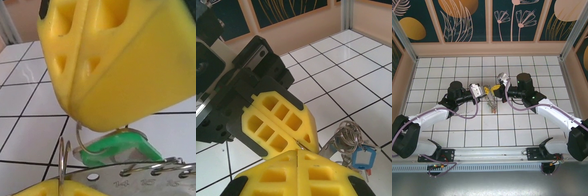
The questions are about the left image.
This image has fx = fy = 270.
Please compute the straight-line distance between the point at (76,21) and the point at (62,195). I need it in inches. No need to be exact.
Roughly 2 inches.

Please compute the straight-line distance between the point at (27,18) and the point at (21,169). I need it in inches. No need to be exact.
Roughly 21 inches.

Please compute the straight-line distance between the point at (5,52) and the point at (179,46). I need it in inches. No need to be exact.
Roughly 28 inches.

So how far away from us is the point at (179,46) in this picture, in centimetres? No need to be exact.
It's about 7 centimetres away.

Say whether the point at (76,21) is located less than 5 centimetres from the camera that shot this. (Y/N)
N.

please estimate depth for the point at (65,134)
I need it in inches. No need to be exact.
It's about 16 inches away.

